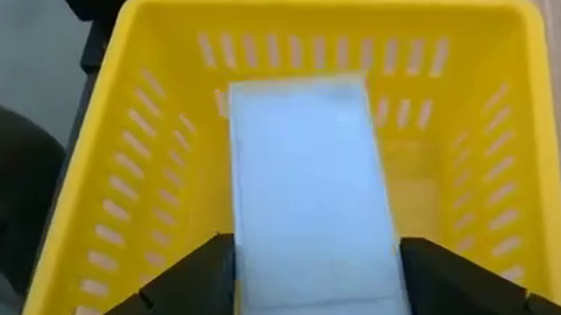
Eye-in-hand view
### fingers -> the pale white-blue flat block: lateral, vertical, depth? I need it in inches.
Left 0.1 inches, up 0.6 inches, back 0.1 inches.

